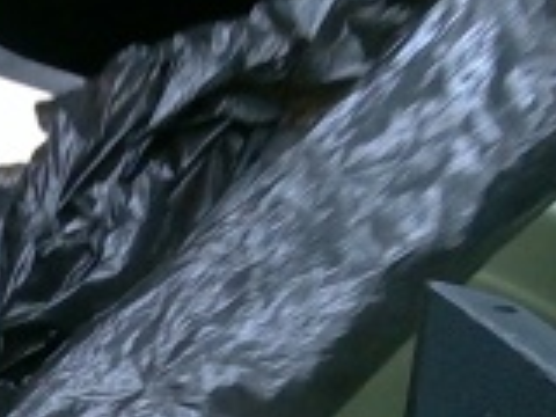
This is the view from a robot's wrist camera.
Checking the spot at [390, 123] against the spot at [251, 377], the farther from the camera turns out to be the spot at [390, 123].
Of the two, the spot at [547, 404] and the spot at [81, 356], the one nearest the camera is the spot at [547, 404].
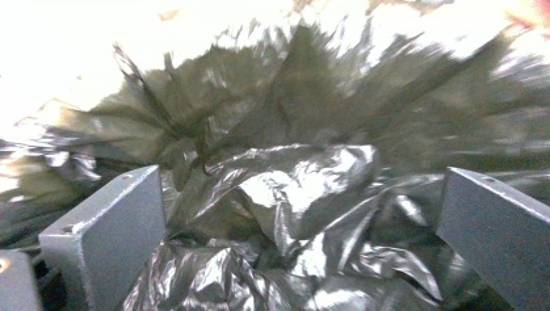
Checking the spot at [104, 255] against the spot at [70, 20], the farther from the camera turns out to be the spot at [70, 20].
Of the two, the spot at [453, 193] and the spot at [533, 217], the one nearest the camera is the spot at [533, 217].
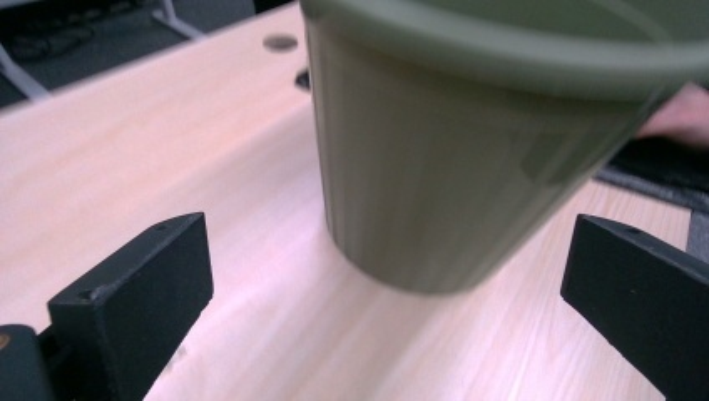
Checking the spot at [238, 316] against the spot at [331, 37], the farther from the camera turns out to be the spot at [238, 316].
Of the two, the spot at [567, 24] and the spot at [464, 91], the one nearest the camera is the spot at [464, 91].
